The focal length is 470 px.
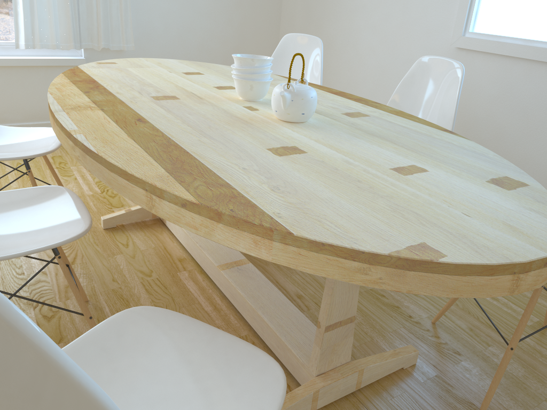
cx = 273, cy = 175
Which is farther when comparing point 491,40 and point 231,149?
point 491,40

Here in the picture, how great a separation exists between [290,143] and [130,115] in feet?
1.64

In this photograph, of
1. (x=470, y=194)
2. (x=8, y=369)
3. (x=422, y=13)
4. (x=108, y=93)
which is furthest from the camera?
(x=422, y=13)

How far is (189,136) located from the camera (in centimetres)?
127

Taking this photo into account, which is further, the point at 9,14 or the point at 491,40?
the point at 9,14

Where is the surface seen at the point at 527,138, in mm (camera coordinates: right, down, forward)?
(1344, -194, 2501)

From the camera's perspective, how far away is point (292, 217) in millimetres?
860

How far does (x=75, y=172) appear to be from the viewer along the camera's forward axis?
9.34 feet

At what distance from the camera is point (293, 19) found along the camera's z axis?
409cm

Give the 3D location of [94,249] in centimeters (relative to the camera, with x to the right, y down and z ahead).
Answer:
(-78, 32, 206)

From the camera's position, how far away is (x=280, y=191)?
97 centimetres

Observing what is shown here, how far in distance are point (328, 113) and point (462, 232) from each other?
2.84 ft

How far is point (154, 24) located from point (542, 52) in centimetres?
268

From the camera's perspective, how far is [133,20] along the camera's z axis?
141 inches

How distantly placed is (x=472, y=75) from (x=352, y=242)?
7.50 ft

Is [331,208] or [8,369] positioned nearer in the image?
[8,369]

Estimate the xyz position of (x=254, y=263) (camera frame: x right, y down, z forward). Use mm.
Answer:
(-85, 386, 2056)

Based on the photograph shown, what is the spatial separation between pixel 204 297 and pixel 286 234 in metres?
1.10

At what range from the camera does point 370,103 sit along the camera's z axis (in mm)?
1885

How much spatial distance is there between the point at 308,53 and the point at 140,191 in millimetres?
1911

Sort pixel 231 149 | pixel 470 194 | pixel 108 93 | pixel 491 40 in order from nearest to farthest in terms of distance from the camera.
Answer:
pixel 470 194 < pixel 231 149 < pixel 108 93 < pixel 491 40

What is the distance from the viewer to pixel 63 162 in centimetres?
298

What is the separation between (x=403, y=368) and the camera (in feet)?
5.05
